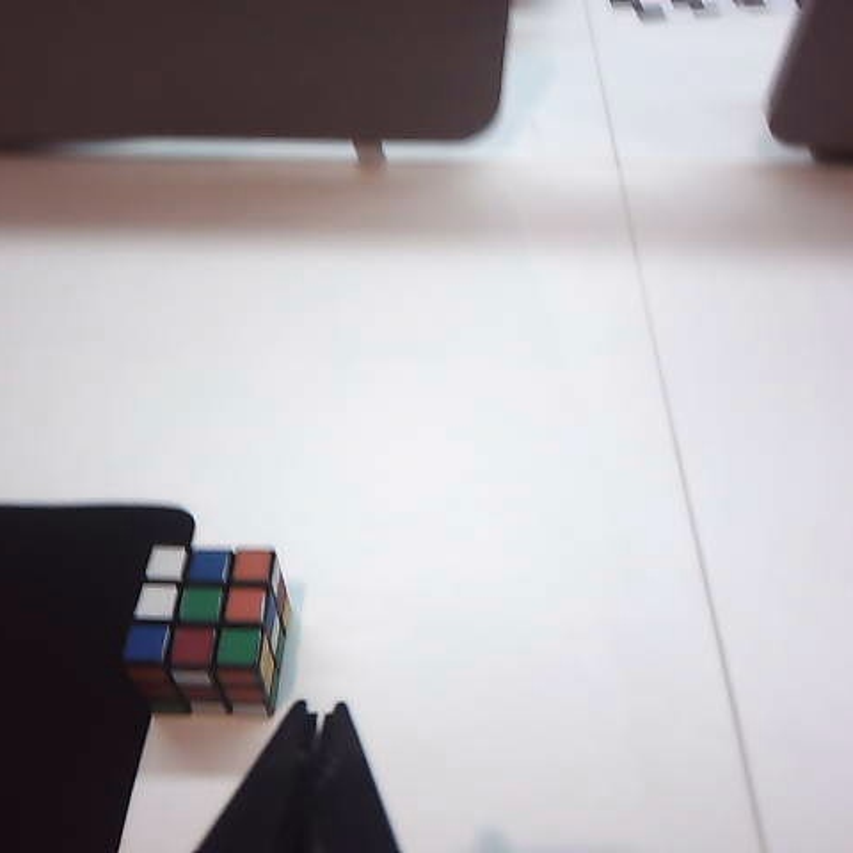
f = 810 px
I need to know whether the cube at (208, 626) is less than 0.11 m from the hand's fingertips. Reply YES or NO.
NO
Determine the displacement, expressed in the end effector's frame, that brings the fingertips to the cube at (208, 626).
0.074 m left, 0.167 m down, 0.180 m forward
